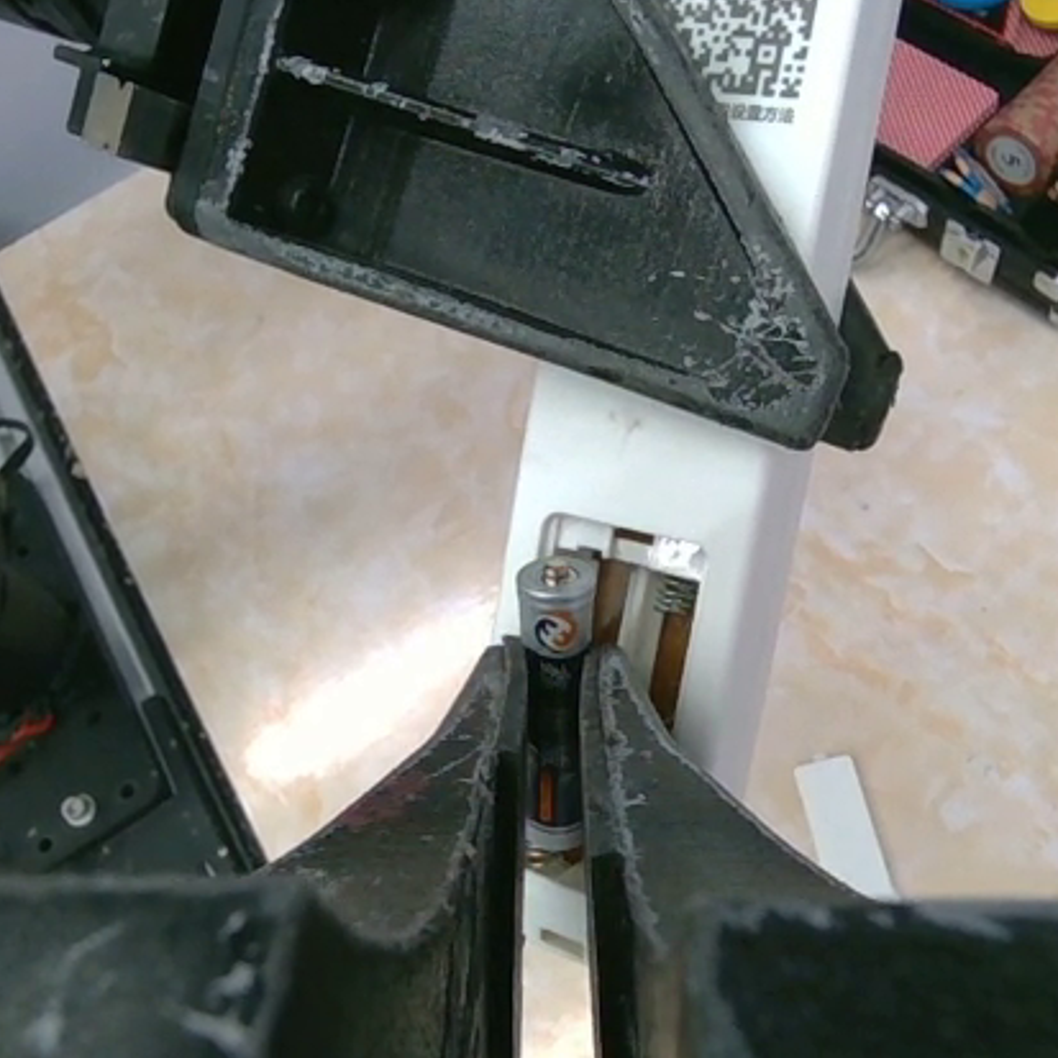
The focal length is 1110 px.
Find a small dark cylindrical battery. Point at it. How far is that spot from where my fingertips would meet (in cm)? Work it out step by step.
Where the fingertips would meet: pixel (560, 670), depth ~ 14.9 cm
Small dark cylindrical battery: pixel (554, 580), depth ~ 14.2 cm
Forward = object depth - fingertip depth = 14.2 - 14.9 = -0.7 cm
Right of the fingertips ~ -0.1 cm
Down from the fingertips ~ -1.2 cm
Distance = sqrt(forward**2 + right**2 + down**2) = sqrt((-0.7)**2 + (-0.1)**2 + (-1.2)**2) = 1.4 cm
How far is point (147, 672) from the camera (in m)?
0.50
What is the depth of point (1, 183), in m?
0.66
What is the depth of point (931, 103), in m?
0.55
